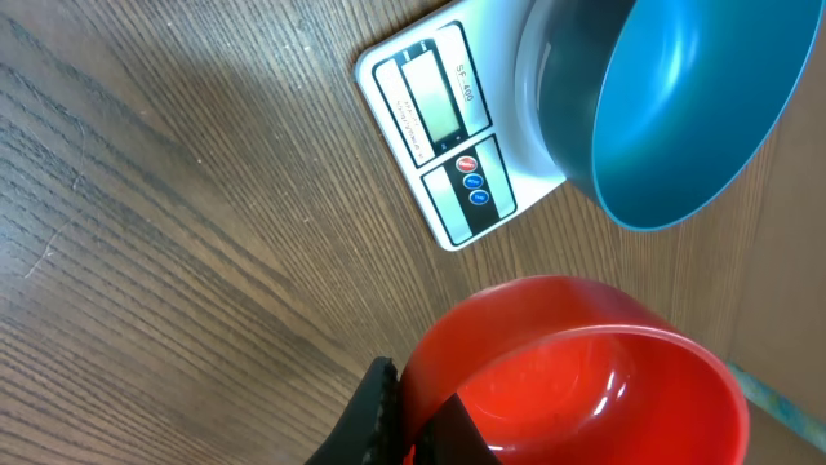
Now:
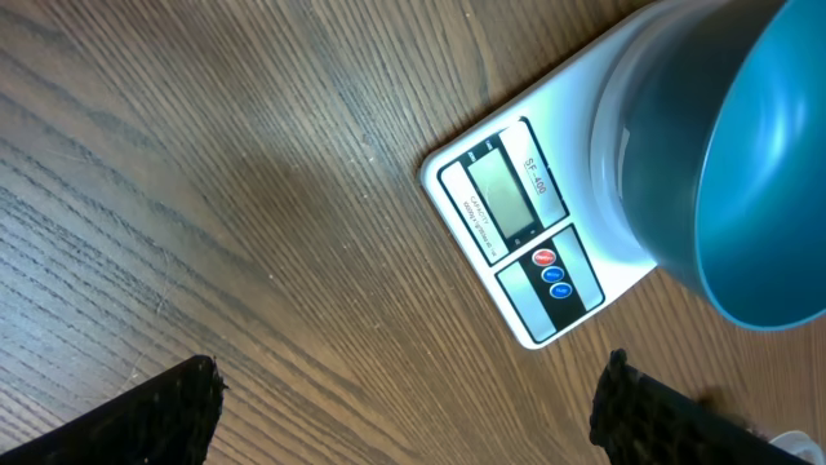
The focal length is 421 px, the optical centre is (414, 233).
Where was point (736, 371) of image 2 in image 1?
[617, 284]
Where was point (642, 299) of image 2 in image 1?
[548, 213]
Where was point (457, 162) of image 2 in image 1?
[392, 59]
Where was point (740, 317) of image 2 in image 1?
[625, 220]
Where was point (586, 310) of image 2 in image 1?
[500, 218]
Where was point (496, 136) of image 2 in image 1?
[430, 38]
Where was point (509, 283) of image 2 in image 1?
[433, 186]
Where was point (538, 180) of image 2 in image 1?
[467, 87]
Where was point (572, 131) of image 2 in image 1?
[501, 42]
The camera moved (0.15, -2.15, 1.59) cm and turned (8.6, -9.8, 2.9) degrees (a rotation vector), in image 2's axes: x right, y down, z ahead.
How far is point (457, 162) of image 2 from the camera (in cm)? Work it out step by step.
Match in image 1: (392, 59)
Lens distortion: small
Corrected for the turn = (392, 59) rotated by (-8.6, 9.8, -2.9) degrees = (457, 128)
Disparity in y = 128 - 162 = -34 px
Pixels from centre = 128 - 233 = -105 px
Depth = (focal length * move down - pixels from centre * move ahead) / disparity = (421 * (-2.15) - (-105) * 1.59) / (-34) = (-905.15 - (-166.95)) / (-34) = -738.2 / (-34) = 21.7 cm
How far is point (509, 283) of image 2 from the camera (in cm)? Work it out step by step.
Match in image 1: (433, 186)
Lens distortion: small
Corrected for the turn = (433, 186) rotated by (-8.6, 9.8, -2.9) degrees = (505, 246)
Disparity in y = 246 - 283 = -37 px
Pixels from centre = 246 - 233 = 13 px
Depth = (focal length * move down - pixels from centre * move ahead) / disparity = (421 * (-2.15) - 13 * 1.59) / (-37) = (-905.15 - 20.67) / (-37) = -925.82 / (-37) = 25.0 cm
